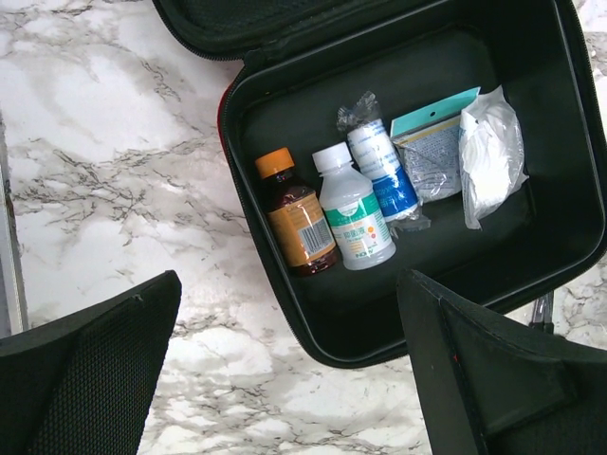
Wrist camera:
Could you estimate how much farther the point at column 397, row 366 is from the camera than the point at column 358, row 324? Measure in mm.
52
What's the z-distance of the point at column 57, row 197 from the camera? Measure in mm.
312
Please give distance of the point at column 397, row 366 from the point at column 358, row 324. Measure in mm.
89
